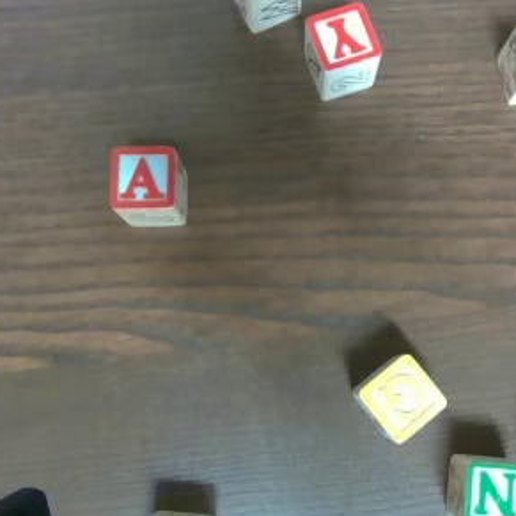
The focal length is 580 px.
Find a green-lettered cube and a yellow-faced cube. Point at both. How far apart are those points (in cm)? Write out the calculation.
Green-lettered cube: pixel (486, 486), depth ≈ 25.8 cm
Yellow-faced cube: pixel (399, 398), depth ≈ 26.0 cm
Offset in the image plane ≈ 5.6 cm
Depth offset = 26.0 - 25.8 = 0.2 cm
Distance = √(offset in the image plane² + depth offset²) = √(5.6² + 0.2²) = 5.6 cm
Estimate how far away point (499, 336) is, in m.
0.297
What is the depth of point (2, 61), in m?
0.299
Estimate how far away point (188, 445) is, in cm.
28.2
